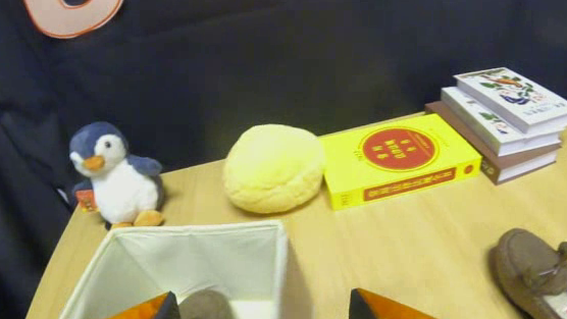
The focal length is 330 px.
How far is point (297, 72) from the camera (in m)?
0.695
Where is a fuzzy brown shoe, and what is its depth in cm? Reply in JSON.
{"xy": [523, 259], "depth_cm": 27.2}
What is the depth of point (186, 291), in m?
0.379
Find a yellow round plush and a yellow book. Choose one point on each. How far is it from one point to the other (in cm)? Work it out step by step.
Yellow round plush: pixel (274, 165), depth ~ 48.2 cm
Yellow book: pixel (397, 157), depth ~ 52.8 cm
Gap across the image ~ 20.7 cm
Depth gap = 52.8 - 48.2 = 4.6 cm
Straight-line distance = sqrt(gap across the image**2 + depth gap**2) = sqrt(20.7**2 + 4.6**2) = 21.2 cm
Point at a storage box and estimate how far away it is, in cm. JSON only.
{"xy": [184, 259], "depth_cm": 33.7}
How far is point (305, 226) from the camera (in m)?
0.493
